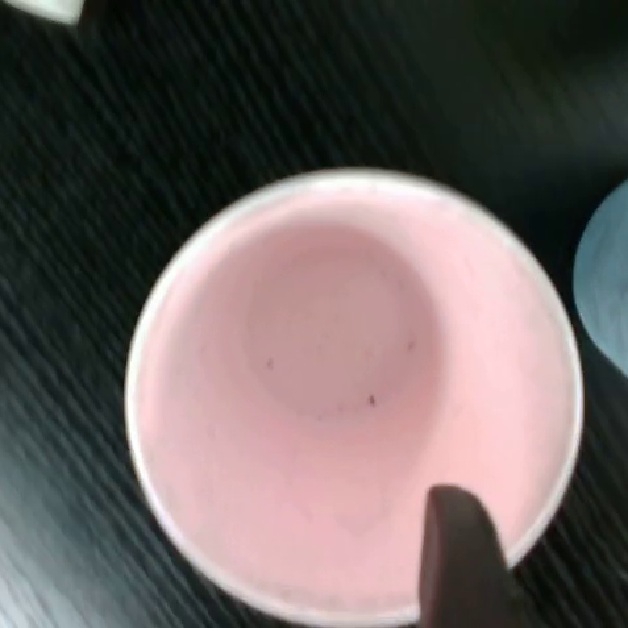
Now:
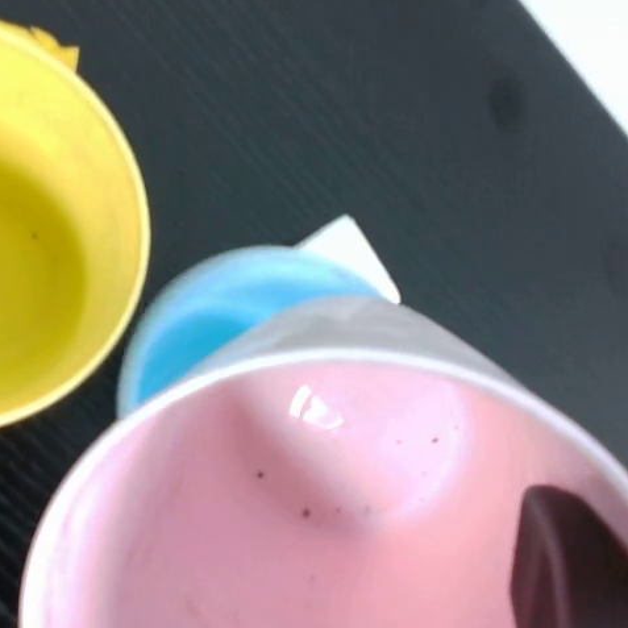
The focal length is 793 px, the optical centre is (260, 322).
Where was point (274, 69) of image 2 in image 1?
out of view
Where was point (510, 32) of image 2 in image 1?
out of view
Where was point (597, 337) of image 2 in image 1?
out of view
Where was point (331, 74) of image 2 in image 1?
out of view
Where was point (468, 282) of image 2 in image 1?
out of view
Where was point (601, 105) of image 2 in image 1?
out of view
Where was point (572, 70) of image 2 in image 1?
out of view
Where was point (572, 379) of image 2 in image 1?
out of view
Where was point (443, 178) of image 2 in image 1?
out of view
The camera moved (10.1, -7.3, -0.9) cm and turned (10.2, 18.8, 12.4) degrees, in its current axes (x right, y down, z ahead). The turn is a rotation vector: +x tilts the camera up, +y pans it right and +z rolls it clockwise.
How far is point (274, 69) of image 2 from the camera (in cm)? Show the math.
Same point in image 1: out of view, so can't triangulate
Depth: about 29.8 cm
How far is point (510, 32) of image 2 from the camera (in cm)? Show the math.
Same point in image 1: out of view, so can't triangulate
Depth: about 33.8 cm
